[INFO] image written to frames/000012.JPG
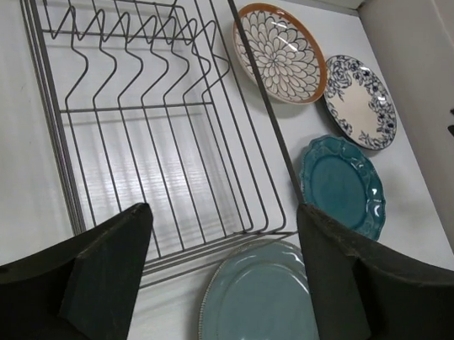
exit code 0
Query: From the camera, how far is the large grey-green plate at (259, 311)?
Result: roughly 16.8 inches
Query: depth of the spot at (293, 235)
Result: roughly 19.8 inches
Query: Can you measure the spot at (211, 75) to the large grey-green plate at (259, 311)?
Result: roughly 14.0 inches
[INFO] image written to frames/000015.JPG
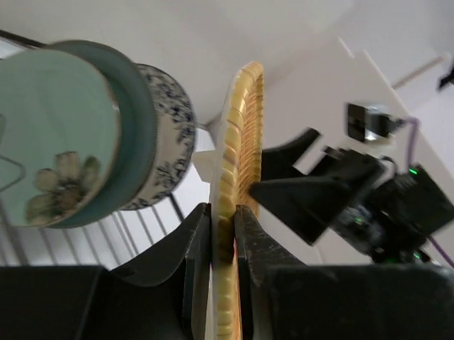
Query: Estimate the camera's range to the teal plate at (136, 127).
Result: roughly 14.9 inches
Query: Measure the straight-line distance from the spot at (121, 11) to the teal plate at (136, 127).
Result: roughly 13.2 inches
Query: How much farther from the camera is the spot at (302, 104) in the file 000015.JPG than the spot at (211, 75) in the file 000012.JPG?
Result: 17.4 inches
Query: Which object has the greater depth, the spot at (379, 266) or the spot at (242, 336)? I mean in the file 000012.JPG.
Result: the spot at (242, 336)
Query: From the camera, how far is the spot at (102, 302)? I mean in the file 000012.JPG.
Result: roughly 3.9 inches
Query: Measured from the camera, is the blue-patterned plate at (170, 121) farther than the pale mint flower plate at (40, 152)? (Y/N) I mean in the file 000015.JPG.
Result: Y
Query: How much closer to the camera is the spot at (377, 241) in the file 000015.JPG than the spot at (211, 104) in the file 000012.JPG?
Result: 5.5 inches
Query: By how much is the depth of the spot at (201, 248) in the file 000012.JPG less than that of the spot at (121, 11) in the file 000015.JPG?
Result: 6.7 inches
